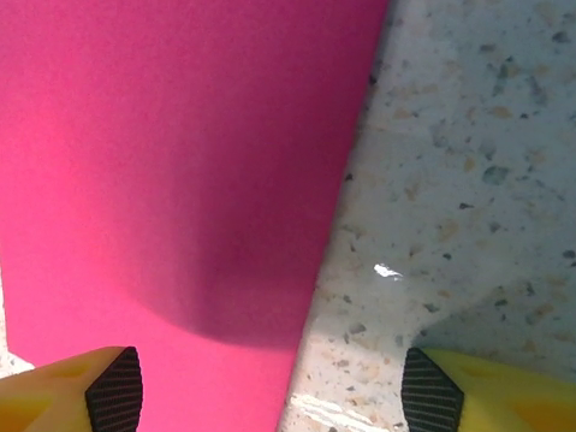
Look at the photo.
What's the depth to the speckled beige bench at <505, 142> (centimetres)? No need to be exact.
Approx. 7 cm.
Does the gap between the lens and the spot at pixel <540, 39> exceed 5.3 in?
No.
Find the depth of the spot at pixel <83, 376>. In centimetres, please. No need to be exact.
Approx. 8 cm.
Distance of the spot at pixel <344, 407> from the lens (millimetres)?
Approx. 106 mm.
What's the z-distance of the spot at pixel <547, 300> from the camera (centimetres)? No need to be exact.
Approx. 8 cm.
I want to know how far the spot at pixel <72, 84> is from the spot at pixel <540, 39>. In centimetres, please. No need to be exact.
Approx. 9 cm.
